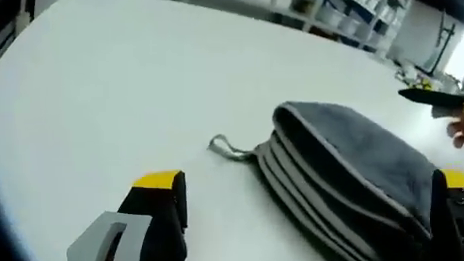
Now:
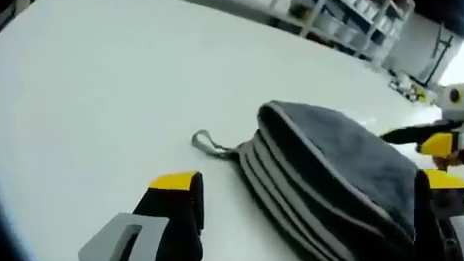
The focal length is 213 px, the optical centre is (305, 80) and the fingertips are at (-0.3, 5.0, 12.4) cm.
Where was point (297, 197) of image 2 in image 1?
[316, 195]
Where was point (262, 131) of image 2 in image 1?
[278, 132]
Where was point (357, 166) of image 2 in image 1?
[371, 161]
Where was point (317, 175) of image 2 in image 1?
[334, 173]
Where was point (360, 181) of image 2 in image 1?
[375, 176]
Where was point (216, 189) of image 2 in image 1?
[235, 191]
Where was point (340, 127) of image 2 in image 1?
[353, 124]
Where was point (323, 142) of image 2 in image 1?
[338, 140]
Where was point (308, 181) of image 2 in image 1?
[326, 179]
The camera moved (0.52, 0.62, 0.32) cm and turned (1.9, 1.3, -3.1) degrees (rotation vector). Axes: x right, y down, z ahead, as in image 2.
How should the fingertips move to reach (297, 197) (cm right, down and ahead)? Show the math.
Same point in image 1: (316, 195)
Lens distortion: too large to triangulate
Depth by eye ≈ 12.9 cm
Right of the camera ≈ -0.6 cm
Down from the camera ≈ 7.9 cm
From the fingertips = (right, down, depth) - fingertips = (-0.6, 7.9, 12.9) - (-0.3, 5.0, 12.4) = (-0.3, 2.9, 0.5) cm
If I closed now, would that point be between the fingertips? no
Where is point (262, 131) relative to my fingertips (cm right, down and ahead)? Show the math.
Same point in image 1: (278, 132)
Lens distortion: small
Without the rotation = (278, 132) rotated by (-1.9, -1.3, 3.1) degrees = (270, 138)
Disparity in x = 270 - 262 = 8 px, too small to triangulate
Depth by eye ≈ 16.5 cm
Right of the camera ≈ -3.5 cm
Down from the camera ≈ 4.1 cm
From the fingertips = (right, down, depth) - fingertips = (-3.5, 4.1, 16.5) - (-0.3, 5.0, 12.4) = (-3.2, -0.9, 4.1) cm
If I closed now, would that point be between the fingertips? no
